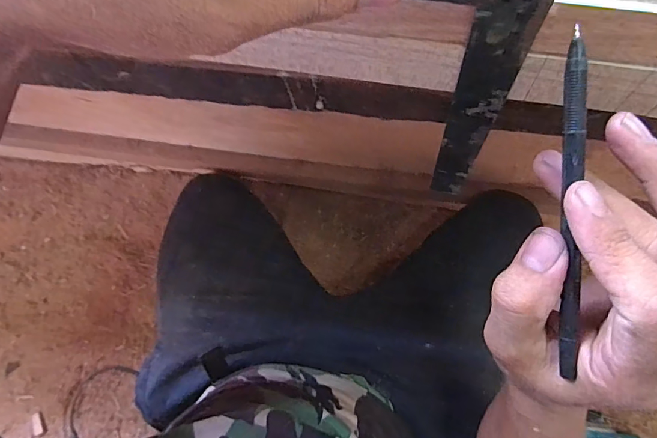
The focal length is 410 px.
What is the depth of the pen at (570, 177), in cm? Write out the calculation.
Opposite edges: (577, 23), (567, 380)
Physical span across the view ≈ 14.3 cm
Apparent span = √((577 - 567)² + (380 - 23)²) = 357 px
Depth = focal length × physical span / apparent span = 410 × 14.3 / 357 = 16.4 cm
